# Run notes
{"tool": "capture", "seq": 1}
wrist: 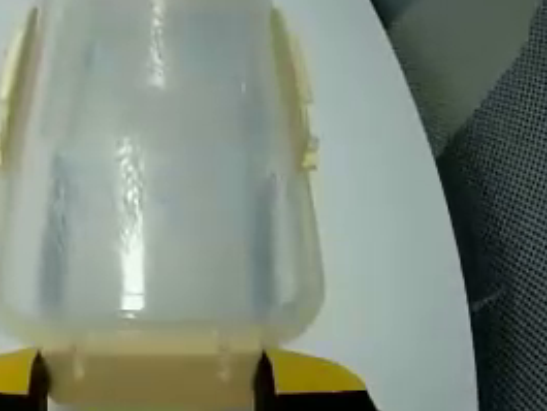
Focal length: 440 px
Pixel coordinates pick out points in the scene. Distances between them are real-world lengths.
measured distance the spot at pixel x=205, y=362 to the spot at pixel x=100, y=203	95 mm.
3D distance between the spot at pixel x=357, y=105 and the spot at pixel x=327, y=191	68 mm.
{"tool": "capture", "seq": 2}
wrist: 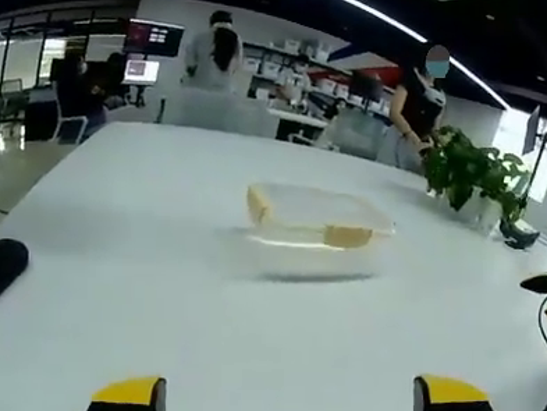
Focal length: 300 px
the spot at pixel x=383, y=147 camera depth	1648 mm.
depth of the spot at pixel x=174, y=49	2708 mm.
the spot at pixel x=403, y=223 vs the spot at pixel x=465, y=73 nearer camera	The spot at pixel x=403, y=223.
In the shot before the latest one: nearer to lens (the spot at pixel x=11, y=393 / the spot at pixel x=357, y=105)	The spot at pixel x=11, y=393.
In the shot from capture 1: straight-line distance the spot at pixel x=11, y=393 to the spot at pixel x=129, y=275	89 mm.
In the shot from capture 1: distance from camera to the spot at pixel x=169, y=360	106 mm.
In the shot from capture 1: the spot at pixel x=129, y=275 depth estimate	165 mm.
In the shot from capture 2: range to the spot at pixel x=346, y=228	303 mm.
